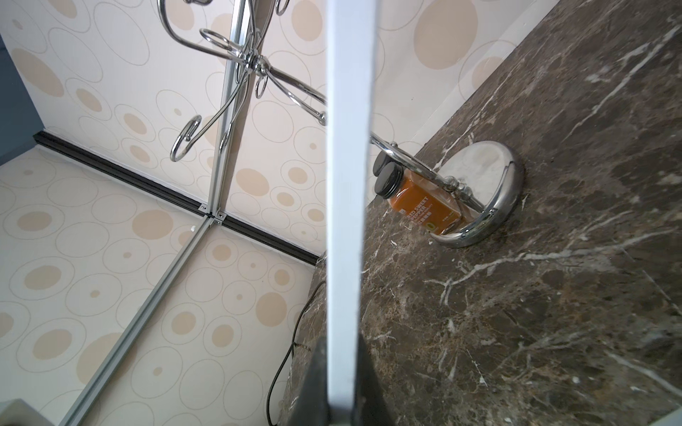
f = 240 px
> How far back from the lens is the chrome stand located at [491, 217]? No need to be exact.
About 0.27 m.
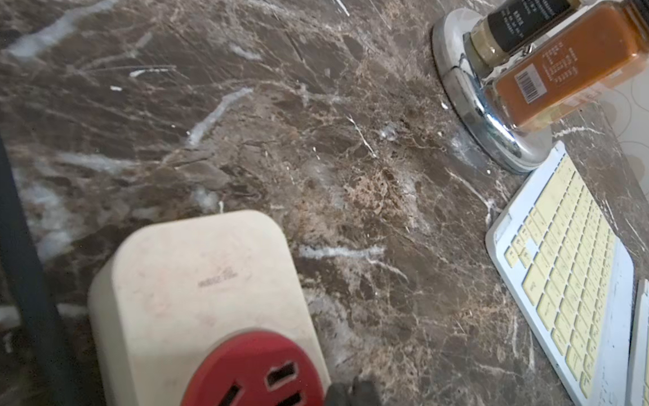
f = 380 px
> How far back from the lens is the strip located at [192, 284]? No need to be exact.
About 0.09 m.
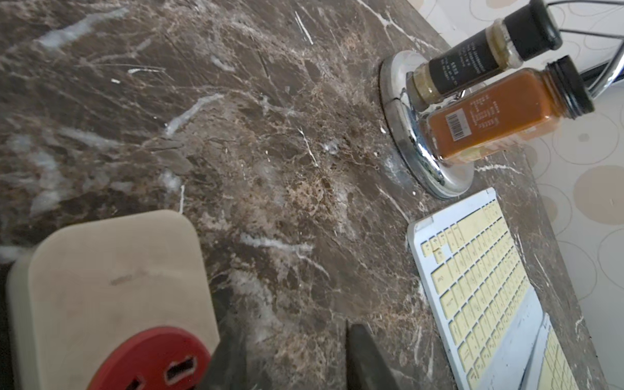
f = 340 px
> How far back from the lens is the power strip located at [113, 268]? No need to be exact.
About 0.09 m.
